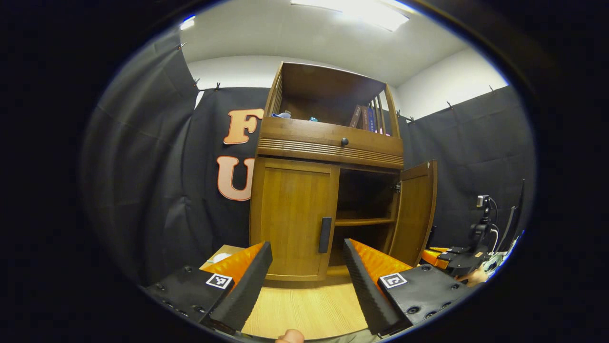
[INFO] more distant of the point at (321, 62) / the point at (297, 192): point at (321, 62)
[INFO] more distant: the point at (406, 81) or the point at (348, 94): point at (406, 81)
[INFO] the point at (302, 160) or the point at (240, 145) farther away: point at (240, 145)
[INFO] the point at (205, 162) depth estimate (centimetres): 91.2
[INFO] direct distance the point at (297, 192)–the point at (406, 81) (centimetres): 279.9
